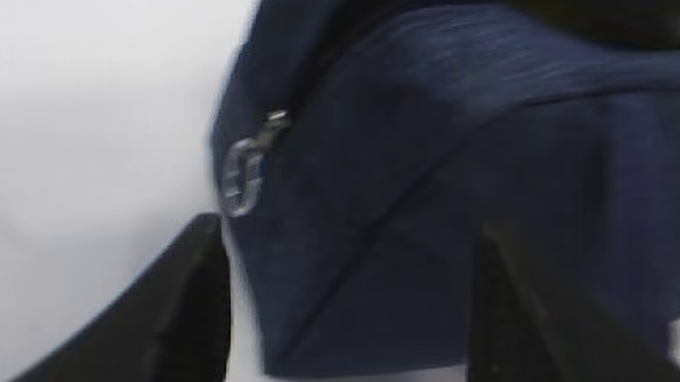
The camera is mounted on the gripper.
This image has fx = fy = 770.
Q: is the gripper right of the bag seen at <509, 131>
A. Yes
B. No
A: B.
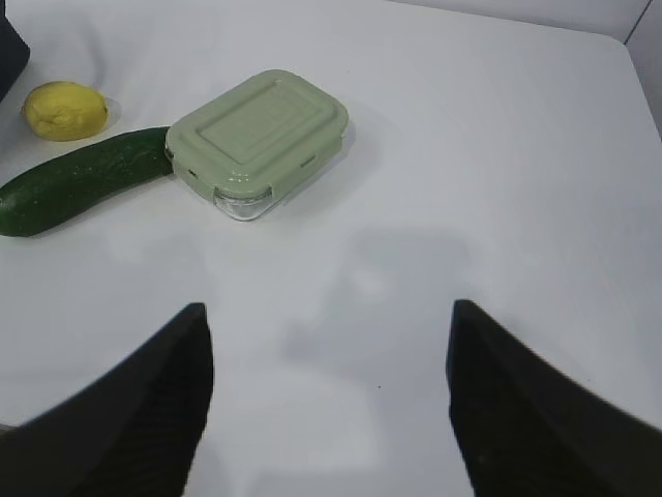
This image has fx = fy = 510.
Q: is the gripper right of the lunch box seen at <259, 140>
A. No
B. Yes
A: B.
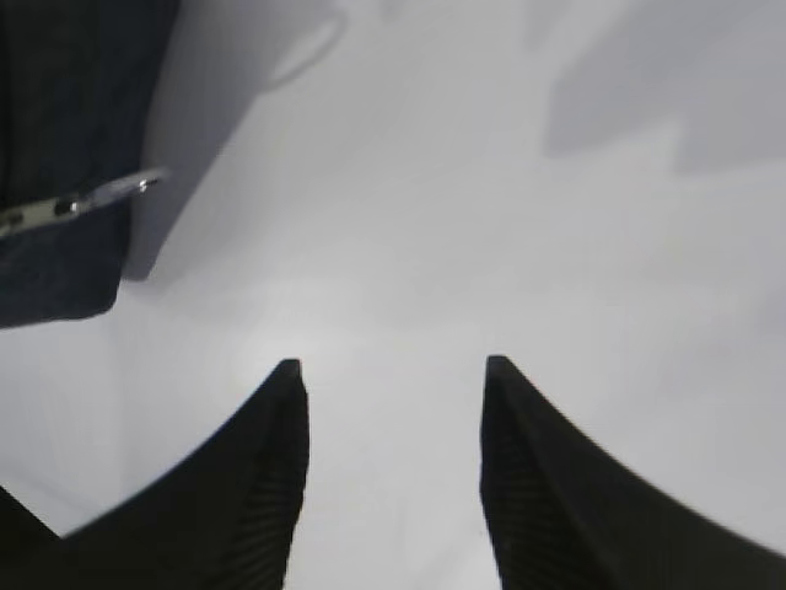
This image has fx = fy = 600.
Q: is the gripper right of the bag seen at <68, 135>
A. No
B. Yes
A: B.
